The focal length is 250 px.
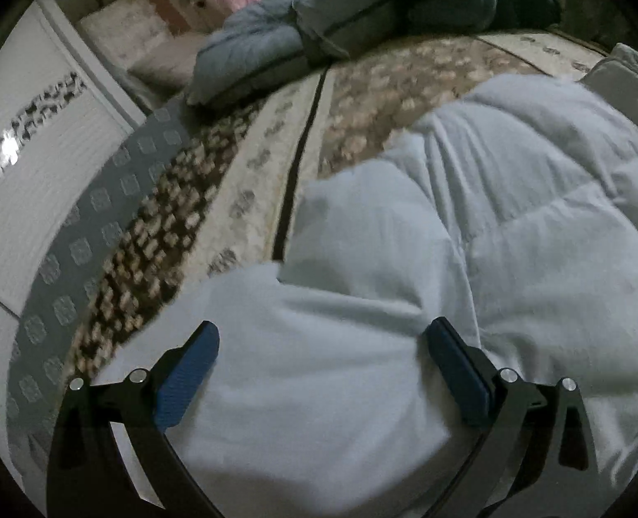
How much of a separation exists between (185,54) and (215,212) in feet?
4.784

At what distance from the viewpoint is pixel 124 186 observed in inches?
25.64

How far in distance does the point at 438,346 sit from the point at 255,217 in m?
0.259

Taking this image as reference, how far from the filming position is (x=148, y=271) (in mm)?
397

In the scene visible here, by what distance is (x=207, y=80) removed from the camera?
0.724 m

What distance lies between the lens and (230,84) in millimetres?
712

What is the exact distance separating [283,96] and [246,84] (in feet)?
0.895

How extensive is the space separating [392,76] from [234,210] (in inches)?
13.77

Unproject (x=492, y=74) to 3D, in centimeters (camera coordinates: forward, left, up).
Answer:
(22.9, -24.9, 26.5)

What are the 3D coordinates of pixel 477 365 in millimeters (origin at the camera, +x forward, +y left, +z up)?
(70, -54, -37)

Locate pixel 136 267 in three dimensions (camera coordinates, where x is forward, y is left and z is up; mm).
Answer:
(438, 382, -20)

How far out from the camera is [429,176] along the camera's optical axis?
0.461 feet

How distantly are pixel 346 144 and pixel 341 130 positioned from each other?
0.144 ft

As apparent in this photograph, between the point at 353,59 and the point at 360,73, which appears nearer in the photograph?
the point at 360,73

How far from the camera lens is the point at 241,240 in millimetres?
290

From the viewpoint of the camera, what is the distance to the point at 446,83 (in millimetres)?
261

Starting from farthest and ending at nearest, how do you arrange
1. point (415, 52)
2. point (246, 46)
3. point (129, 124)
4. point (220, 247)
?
point (129, 124) → point (246, 46) → point (415, 52) → point (220, 247)

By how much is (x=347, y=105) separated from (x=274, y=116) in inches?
8.34

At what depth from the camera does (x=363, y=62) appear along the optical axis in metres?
0.482

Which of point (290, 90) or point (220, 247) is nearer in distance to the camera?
point (220, 247)

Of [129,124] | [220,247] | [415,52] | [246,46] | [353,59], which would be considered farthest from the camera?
[129,124]

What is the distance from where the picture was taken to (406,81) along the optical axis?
314mm

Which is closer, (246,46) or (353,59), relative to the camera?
(353,59)
